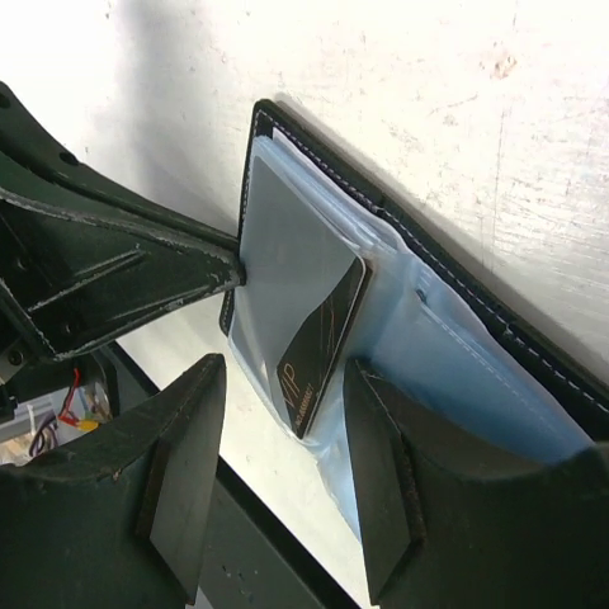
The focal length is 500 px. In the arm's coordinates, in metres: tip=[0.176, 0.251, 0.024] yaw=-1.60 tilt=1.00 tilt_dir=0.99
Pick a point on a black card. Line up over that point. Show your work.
Black card: pixel (306, 364)
Where the gripper would land: (310, 355)
Error right in the image ≈ -0.002 m
Error up in the image ≈ -0.004 m
Image right, in the arm's axes = (cos(yaw), sin(yaw)) = (cos(-1.60), sin(-1.60)) = (-0.029, -1.000)
Image up, in the arm's axes = (-sin(yaw), cos(yaw)) = (1.000, -0.029)
Move = error right × image right + error up × image up = -0.002 × (-0.029, -1.000) + (-0.004) × (1.000, -0.029) = (-0.004, 0.002) m
New position = tip + move = (0.176, 0.251) + (-0.004, 0.002) = (0.172, 0.253) m
Distance to move = √((-0.004)² + 0.002²) = 0.004 m
Lined up before the move (within 0.02 m)? 0.004 < 0.02, so yes
